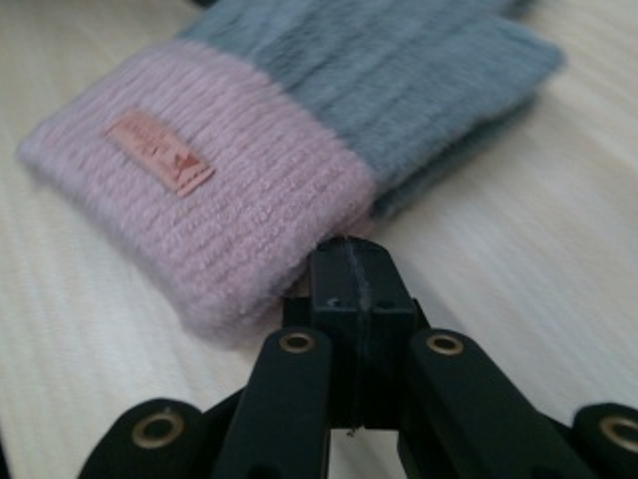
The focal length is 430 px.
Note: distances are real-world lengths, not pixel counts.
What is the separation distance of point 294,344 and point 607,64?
0.14 m

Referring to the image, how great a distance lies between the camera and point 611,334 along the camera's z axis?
0.11 metres

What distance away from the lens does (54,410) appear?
0.12 meters

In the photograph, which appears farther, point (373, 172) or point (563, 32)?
point (563, 32)

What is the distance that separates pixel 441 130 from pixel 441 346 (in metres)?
0.07

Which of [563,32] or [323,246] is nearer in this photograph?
[323,246]

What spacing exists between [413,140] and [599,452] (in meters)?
0.09

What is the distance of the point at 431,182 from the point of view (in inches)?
5.13

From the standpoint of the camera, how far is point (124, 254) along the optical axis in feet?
0.43

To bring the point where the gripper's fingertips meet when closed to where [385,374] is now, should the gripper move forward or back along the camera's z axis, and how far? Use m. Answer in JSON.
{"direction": "back", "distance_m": 0.038}

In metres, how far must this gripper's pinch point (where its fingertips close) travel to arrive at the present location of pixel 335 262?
0.03

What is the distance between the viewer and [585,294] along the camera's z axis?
11.3 centimetres

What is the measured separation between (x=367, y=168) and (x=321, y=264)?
0.121 feet

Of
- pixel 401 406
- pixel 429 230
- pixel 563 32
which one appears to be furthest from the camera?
pixel 563 32

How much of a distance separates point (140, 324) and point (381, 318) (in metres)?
0.08

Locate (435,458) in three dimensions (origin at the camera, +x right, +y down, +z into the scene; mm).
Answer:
(17, 31, 62)

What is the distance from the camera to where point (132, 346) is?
122 millimetres

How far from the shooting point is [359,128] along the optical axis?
122mm

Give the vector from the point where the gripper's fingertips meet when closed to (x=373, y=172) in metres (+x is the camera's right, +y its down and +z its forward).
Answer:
(0.010, -0.024, 0.000)

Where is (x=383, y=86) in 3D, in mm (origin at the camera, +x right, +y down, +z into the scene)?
(19, -45, 129)

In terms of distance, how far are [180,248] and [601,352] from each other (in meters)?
0.10

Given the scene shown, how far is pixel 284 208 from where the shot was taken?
0.10m

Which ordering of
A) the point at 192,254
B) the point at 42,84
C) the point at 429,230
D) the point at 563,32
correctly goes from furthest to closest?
the point at 42,84 → the point at 563,32 → the point at 429,230 → the point at 192,254

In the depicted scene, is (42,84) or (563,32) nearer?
(563,32)

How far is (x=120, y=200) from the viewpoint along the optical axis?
106 millimetres

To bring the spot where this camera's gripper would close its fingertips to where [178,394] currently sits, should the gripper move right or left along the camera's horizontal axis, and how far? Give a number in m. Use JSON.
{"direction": "left", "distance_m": 0.042}

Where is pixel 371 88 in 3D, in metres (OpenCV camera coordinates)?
(0.015, -0.045, 0.129)
